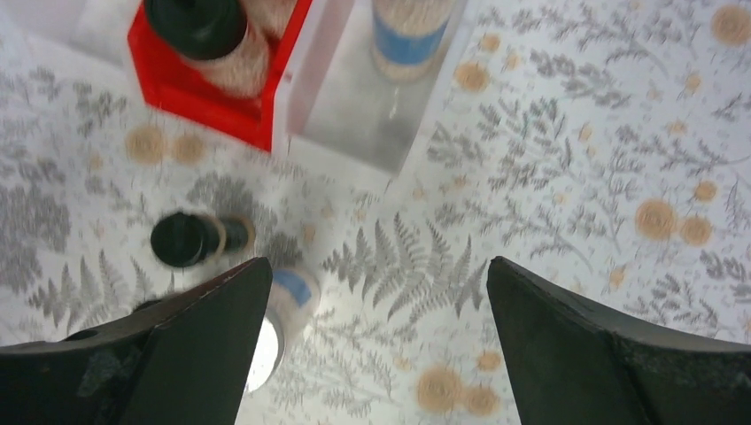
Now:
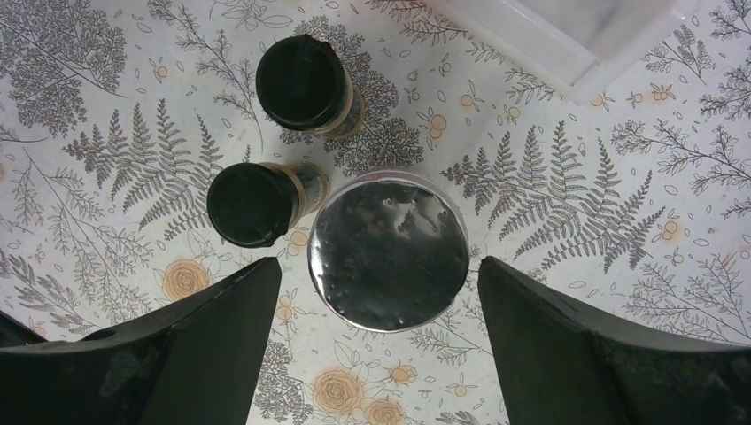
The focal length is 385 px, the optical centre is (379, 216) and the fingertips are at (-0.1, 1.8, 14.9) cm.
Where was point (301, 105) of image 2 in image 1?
[182, 253]
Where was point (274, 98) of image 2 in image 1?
[164, 252]
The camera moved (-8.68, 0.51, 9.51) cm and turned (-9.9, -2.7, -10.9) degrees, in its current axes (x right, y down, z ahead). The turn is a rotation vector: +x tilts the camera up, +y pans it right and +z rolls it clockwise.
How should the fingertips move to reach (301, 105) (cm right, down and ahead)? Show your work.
In image 1: (182, 253)
Lens distortion: small
Corrected for the turn = (182, 253) rotated by (9.9, 2.7, 10.9) degrees = (206, 151)
Shift in x = 206 - 301 = -95 px
Pixels from centre = 206 - 379 = -173 px
Depth = (focal length * move right - pixels from centre * move ahead) / shift = (385 * (-8.68) - (-173) * 9.51) / (-95) = (-3341.8 - (-1645.23)) / (-95) = -1696.57 / (-95) = 17.9 cm
Right of the camera = (x - centre x) * depth / focal length = (301 - 379) * 17.9 / 385 = -3.6 cm
Down from the camera = (y - centre y) * depth / focal length = (105 - 216) * 17.9 / 385 = -5.2 cm
Offset = (right, down, depth) - fingertips = (-3.6, -5.2, 17.9) - (-0.1, 1.8, 14.9) = (-3.5, -7.0, 3.0) cm
Between the fingers? no
